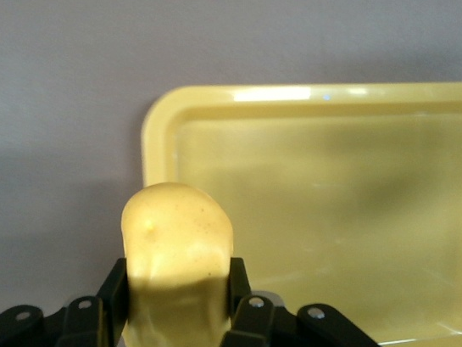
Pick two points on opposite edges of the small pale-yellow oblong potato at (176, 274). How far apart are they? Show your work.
Actual size ≈ 4.4 cm
Opposite edges: (127, 274), (229, 274)
Size in the image = 229 - 127 = 102 px
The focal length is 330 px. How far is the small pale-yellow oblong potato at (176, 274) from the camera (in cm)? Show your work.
Depth = focal length * actual size / size in the image = 330 * 4.4 / 102 = 14.2 cm
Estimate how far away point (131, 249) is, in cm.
14.1
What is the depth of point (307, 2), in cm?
26.3
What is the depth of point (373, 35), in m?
0.27
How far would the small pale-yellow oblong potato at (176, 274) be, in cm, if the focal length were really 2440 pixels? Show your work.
Depth = focal length * actual size / size in the image = 2440 * 4.4 / 102 = 105.3 cm
